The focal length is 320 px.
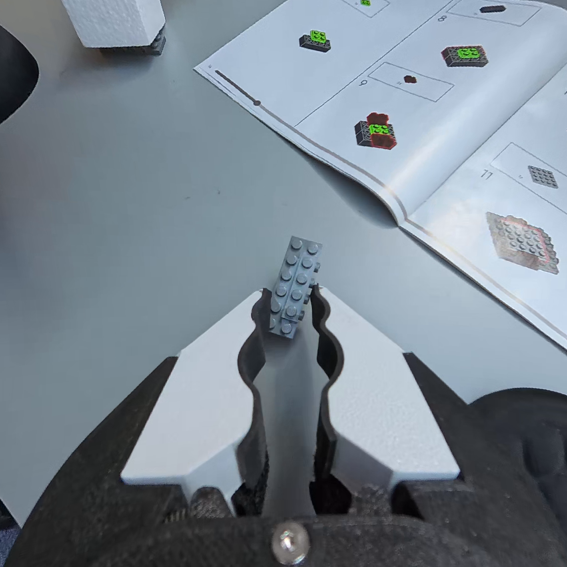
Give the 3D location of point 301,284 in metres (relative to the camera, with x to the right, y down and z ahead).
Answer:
(0.009, 0.002, 0.153)

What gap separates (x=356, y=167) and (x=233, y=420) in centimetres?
16.6

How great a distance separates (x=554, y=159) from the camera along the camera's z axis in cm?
19.1

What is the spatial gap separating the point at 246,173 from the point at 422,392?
0.578ft

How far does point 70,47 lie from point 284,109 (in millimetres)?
186

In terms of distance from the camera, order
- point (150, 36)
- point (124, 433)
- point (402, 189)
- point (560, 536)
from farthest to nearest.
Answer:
1. point (150, 36)
2. point (402, 189)
3. point (560, 536)
4. point (124, 433)

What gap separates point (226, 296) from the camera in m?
0.181

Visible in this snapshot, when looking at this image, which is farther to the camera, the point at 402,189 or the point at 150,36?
the point at 150,36

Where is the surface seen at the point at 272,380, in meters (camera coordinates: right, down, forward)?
(-0.005, 0.050, 0.159)

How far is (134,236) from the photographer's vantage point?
0.668 feet

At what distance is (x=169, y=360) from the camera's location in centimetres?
9.2

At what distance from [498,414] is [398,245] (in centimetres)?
9.7

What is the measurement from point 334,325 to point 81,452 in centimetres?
7.4

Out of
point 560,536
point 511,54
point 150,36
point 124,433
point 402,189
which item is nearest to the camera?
point 124,433

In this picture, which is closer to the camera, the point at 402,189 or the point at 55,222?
the point at 402,189

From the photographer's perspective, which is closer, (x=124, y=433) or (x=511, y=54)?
(x=124, y=433)

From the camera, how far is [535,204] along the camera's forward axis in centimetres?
18.1

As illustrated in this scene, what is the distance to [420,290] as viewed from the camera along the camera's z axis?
0.170 meters

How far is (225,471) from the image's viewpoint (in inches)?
2.54

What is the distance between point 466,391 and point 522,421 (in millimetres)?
26

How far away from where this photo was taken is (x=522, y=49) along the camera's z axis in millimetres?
208

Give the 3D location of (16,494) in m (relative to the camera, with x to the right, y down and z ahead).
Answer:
(-0.128, 0.103, 0.150)

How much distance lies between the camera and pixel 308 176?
0.208 metres
